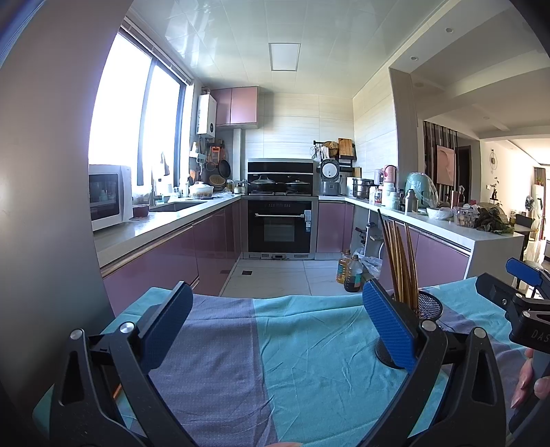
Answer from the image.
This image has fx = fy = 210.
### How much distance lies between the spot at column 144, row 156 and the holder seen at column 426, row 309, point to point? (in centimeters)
194.8

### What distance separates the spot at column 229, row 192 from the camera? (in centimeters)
253.6

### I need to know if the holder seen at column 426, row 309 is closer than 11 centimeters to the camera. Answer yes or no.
no

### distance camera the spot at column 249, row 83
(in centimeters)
225.1

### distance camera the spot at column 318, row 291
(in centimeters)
178.8

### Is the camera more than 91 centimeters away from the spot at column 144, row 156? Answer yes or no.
yes

